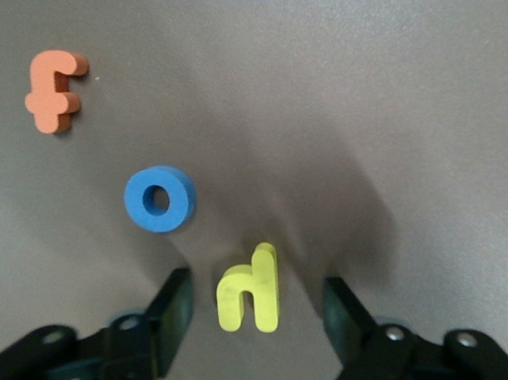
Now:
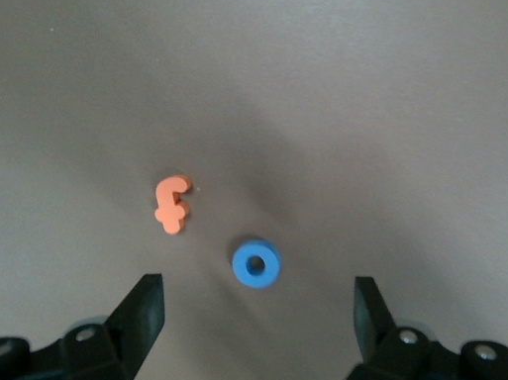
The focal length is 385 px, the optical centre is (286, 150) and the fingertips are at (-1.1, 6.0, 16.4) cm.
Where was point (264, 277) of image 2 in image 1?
[166, 218]
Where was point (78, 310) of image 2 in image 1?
out of view
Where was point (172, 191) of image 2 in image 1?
[54, 70]
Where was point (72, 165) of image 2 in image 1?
out of view
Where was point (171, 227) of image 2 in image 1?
[46, 123]
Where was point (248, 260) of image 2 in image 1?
[148, 191]
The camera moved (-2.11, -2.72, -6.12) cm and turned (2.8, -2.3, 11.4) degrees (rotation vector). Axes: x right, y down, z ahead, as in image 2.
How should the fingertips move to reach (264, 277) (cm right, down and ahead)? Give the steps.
In image 1: (166, 218)
Lens distortion: small
Corrected for the turn = (166, 218) rotated by (-2.8, 2.3, -11.4) degrees = (199, 258)
Disparity in x = 199 - 264 = -65 px
Pixels from centre = 199 - 286 = -87 px
Depth = (focal length · move right - pixels from centre · move ahead) / disparity = (385 · (-2.11) - (-87) · (-6.12)) / (-65) = (-812.35 - 532.44) / (-65) = -1344.79 / (-65) = 20.7 cm
Right of the camera = (x - centre x) · depth / focal length = (264 - 286) · 20.7 / 385 = -1.2 cm
Down from the camera = (y - centre y) · depth / focal length = (277 - 150) · 20.7 / 385 = 6.8 cm
From the fingertips = (right, down, depth) - fingertips = (-1.2, 6.8, 20.7) - (-1.1, 6.0, 16.4) = (-0.1, 0.8, 4.3) cm
Is that point where the fingertips would close? no
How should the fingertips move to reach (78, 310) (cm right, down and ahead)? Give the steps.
In image 1: out of view, so can't triangulate
Depth by eye ≈ 22.6 cm
Right of the camera ≈ -12.4 cm
Down from the camera ≈ 9.5 cm
From the fingertips = (right, down, depth) - fingertips = (-12.4, 9.5, 22.6) - (-1.1, 6.0, 16.4) = (-11.3, 3.5, 6.2) cm
Is that point where the fingertips would close? no
